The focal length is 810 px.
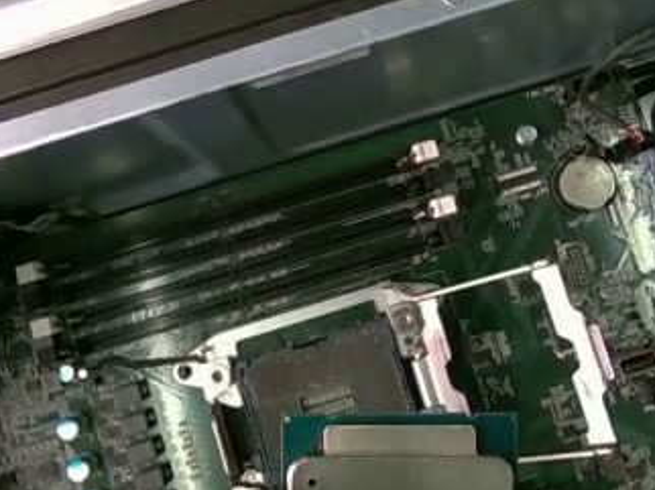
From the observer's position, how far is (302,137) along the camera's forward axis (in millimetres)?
269

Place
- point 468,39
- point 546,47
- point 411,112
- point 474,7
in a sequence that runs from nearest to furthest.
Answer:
point 474,7 → point 468,39 → point 546,47 → point 411,112

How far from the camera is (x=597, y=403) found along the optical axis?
246mm

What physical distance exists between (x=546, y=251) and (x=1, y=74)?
205 mm

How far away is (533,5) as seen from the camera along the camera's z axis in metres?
0.165

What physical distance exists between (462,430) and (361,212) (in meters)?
0.146

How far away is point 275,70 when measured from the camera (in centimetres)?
15.3

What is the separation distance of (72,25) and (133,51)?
200 mm

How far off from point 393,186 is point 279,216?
0.143 ft

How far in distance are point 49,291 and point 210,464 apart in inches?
3.35

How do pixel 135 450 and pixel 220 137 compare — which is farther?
pixel 135 450

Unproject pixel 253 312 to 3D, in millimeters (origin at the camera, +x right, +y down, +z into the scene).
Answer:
(-27, 24, 299)

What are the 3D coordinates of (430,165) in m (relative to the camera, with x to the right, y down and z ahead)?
(0.037, -0.029, 0.292)

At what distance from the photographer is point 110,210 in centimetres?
29.9

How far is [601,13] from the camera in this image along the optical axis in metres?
0.208

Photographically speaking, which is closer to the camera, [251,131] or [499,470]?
[499,470]

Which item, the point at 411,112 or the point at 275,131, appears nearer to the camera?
the point at 275,131

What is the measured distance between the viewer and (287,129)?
0.252m

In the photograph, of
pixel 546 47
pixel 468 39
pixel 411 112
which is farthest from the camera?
pixel 411 112

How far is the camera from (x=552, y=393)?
29.3 centimetres

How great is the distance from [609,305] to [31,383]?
21.4cm

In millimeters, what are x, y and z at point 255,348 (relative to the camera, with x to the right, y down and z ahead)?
(-26, 37, 298)

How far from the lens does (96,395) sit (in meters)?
0.300
